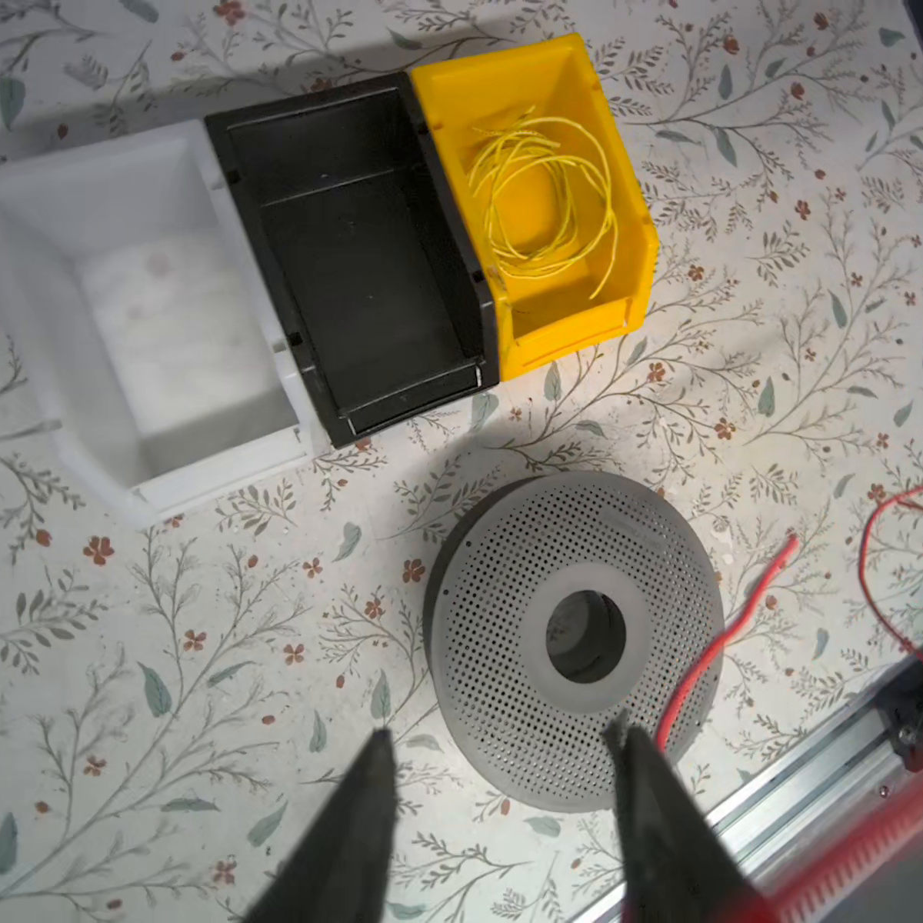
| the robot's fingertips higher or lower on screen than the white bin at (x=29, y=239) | lower |
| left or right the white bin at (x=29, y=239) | left |
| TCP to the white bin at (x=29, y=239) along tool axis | 25.1 cm |
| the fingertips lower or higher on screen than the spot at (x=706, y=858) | higher |
